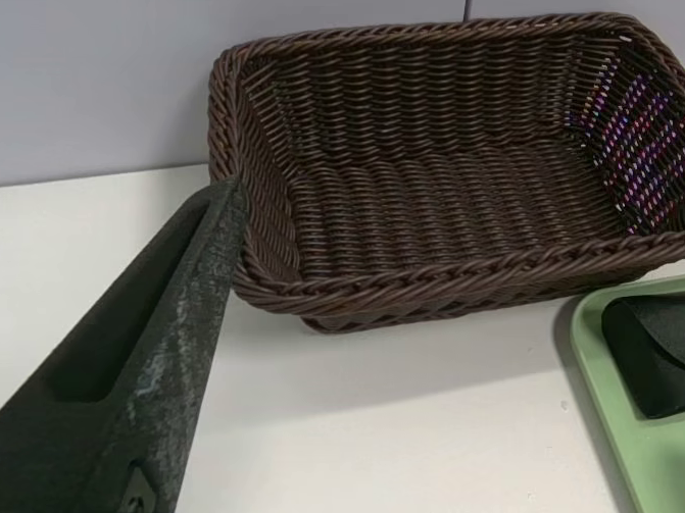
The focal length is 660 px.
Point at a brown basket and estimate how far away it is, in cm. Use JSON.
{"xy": [485, 163], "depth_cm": 49.3}
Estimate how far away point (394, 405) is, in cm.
38.4
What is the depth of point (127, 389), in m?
0.075
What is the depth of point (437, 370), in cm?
40.0
